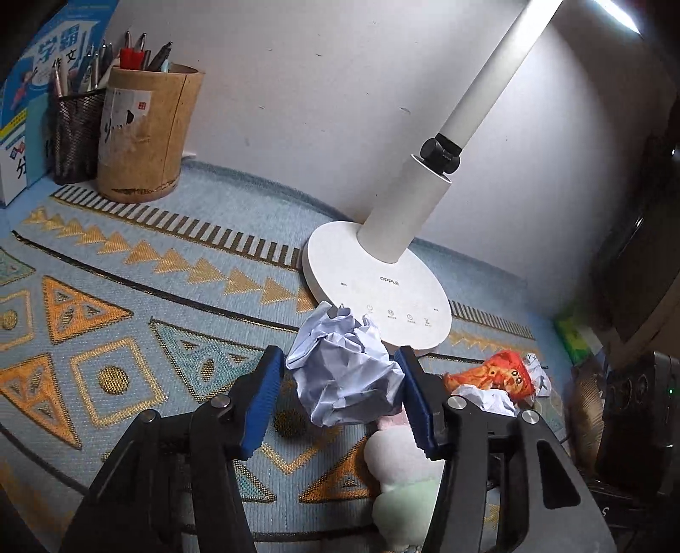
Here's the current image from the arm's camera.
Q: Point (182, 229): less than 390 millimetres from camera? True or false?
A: true
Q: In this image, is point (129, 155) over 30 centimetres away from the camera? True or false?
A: false
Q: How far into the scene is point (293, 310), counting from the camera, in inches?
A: The camera is separated from point (293, 310) by 7.2 inches.
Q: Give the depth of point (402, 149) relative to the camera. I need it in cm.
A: From the viewpoint of this photo, point (402, 149) is 25.1 centimetres away.
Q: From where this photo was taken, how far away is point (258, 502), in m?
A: Along the camera's viewing axis, point (258, 502) is 0.087 metres out.
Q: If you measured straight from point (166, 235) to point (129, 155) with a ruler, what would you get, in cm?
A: Straight-line distance, point (166, 235) to point (129, 155): 8.0 centimetres.
